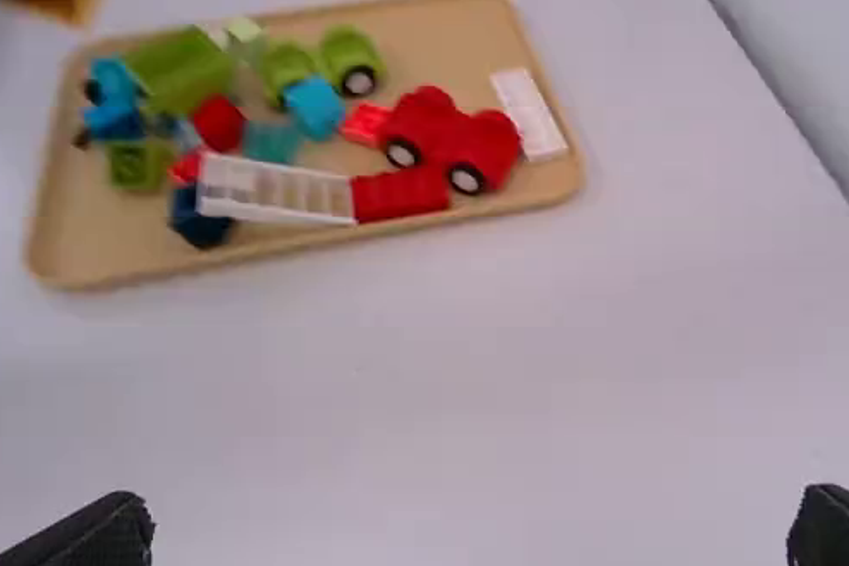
The tan tray at (100, 236) sits 0.444 meters from the gripper's fingertips.
Projected onto the approach axis, the distance from the fingertips to the white ladder at (246, 190) comes to 0.351 meters.
